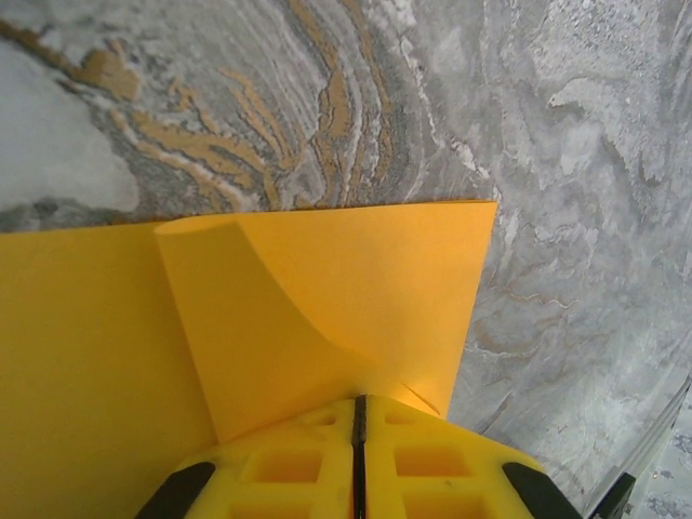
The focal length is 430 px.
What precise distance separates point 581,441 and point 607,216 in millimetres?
158

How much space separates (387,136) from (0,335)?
6.1cm

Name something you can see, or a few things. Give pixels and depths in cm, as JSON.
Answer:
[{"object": "sheet", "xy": [357, 292], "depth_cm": 8.1}]

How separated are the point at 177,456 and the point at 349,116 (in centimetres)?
6.1

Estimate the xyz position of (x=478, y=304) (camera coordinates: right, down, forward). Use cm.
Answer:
(3.4, 1.2, 11.5)

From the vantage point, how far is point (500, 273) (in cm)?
11.7

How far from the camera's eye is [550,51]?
9.9cm

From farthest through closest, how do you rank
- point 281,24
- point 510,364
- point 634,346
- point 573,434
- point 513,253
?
1. point 634,346
2. point 573,434
3. point 510,364
4. point 513,253
5. point 281,24

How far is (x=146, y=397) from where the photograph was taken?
61 mm

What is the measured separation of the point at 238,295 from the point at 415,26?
0.174 feet

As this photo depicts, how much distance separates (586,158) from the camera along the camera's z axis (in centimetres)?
13.0

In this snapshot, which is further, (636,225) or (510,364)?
(636,225)

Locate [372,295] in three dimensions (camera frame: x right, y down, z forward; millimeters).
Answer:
(4, 7, 84)

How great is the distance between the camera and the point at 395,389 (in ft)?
0.326

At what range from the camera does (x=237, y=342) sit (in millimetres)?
67

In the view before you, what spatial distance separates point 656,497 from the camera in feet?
1.938

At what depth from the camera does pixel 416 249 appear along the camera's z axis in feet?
0.289

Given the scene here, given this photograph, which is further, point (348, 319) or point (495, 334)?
point (495, 334)
